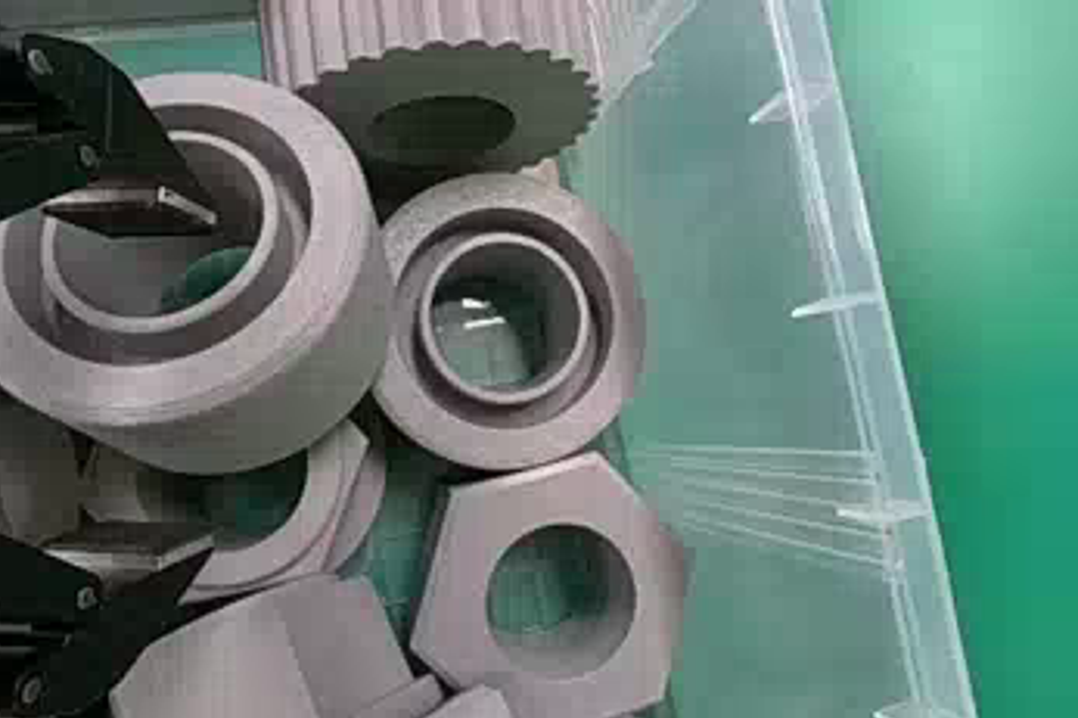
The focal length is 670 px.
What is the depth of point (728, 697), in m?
0.222
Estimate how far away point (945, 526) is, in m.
0.324
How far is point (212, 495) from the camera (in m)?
0.248
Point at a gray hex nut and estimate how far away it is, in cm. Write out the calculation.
Position in the image: (585, 676)
Edge pixels: (434, 564), (678, 627)
Apparent size = sqrt((678 - 434)^2 + (627 - 564)^2) = 252 px
True size: about 8.3 cm
Depth = focal length * true size / apparent size = 670 * 8.3 / 252 = 22.1 cm
